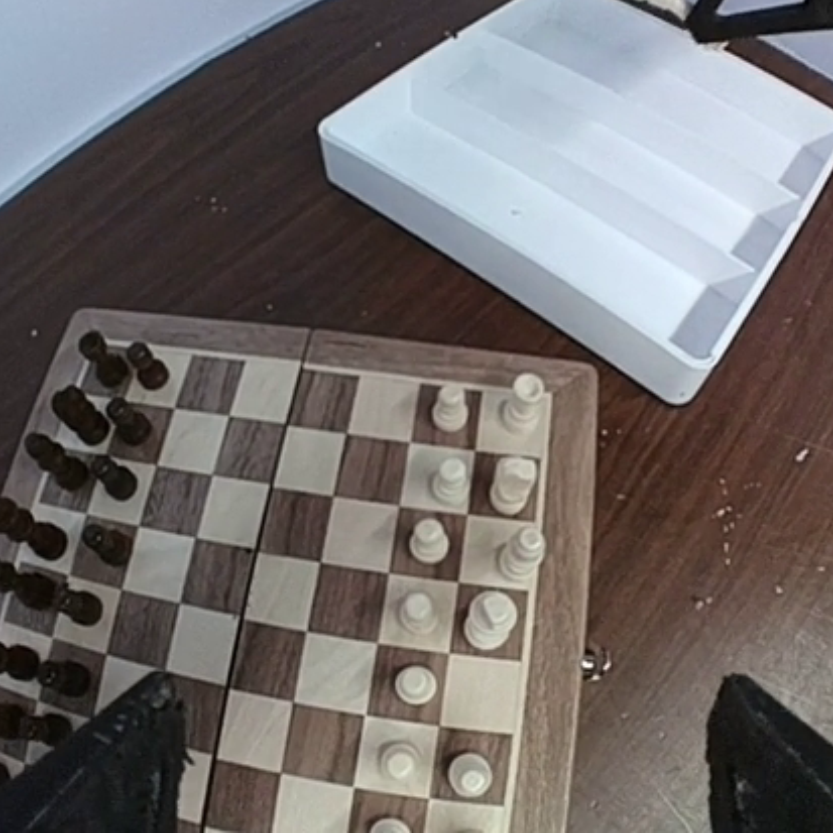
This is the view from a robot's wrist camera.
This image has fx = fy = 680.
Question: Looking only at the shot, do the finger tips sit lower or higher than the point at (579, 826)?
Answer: In the shot, the finger tips appear higher than the point at (579, 826).

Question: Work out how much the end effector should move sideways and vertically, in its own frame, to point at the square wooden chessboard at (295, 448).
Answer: The in-plane displacement from the gripper axis to the square wooden chessboard at (295, 448) amounts to 7.0 cm to the left and 7.2 cm down.

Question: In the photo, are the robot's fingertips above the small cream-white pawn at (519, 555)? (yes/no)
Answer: No.

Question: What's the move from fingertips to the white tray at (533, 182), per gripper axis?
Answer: I'd say 5.3 cm to the right, 2.2 cm up and 36.9 cm forward.

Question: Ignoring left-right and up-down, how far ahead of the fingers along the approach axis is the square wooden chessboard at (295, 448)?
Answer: 19.9 cm forward.

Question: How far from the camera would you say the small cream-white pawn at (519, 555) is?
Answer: The depth is 27.2 cm.

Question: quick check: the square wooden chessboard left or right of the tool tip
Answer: Easy: left.

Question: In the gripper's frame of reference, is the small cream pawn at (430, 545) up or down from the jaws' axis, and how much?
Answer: For the arm to point straight at the small cream pawn at (430, 545), its up/down shift in the gripper's frame is 8.6 cm down.

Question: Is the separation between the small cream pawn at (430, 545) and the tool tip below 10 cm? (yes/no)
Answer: No

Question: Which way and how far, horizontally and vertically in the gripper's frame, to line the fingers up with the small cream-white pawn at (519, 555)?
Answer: The in-plane displacement from the gripper axis to the small cream-white pawn at (519, 555) amounts to 2.9 cm to the right and 9.5 cm down.

